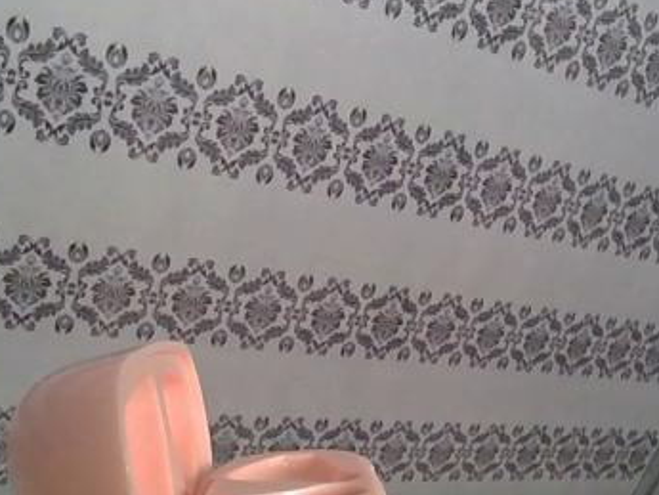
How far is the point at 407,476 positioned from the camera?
2.419 ft

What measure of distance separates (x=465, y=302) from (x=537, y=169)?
13.1 centimetres

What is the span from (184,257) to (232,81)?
0.13 metres

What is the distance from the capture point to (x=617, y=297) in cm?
76.7

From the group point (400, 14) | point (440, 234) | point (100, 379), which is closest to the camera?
point (100, 379)

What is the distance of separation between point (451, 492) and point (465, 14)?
0.47m

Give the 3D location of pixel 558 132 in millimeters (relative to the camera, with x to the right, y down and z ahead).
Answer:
(193, -96, 654)

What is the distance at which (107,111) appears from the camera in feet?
1.61

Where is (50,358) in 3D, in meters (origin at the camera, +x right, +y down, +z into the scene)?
(-0.202, 0.080, 0.531)

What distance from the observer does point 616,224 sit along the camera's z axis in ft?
2.38

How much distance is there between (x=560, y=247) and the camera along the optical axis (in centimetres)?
70.7

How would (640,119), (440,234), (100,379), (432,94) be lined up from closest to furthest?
(100,379) → (432,94) → (440,234) → (640,119)

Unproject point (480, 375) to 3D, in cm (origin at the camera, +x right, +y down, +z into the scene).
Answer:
(14.6, 12.4, 72.6)

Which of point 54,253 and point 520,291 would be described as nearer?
point 54,253

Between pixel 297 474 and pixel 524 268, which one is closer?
pixel 297 474

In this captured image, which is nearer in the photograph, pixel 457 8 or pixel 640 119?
pixel 457 8

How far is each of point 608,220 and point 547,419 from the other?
0.22 meters

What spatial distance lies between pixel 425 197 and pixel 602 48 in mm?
191

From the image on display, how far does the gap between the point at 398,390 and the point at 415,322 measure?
7.1cm

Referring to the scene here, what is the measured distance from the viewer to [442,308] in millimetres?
674

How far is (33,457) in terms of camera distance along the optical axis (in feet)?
0.22

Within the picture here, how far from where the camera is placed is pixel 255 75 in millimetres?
524

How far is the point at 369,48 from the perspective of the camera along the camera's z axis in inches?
21.76
